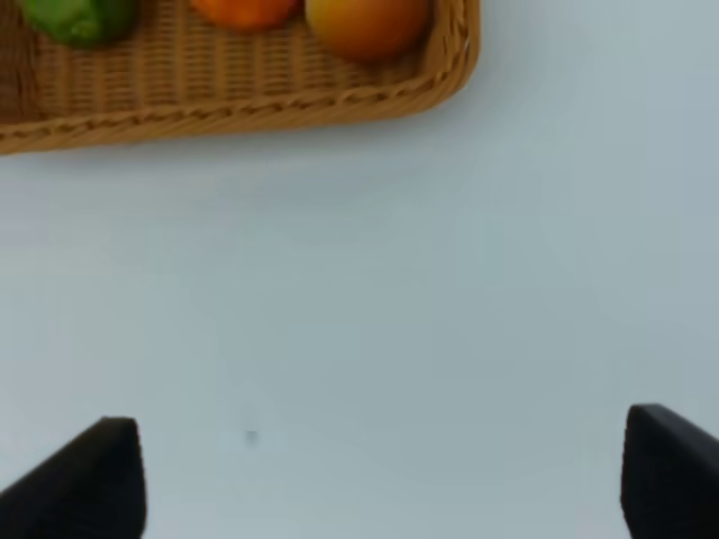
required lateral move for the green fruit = Left.
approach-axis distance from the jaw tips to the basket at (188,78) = 33.3 cm.
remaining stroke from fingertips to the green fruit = 30.6 cm.
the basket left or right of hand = Left.
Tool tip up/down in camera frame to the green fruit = Up.
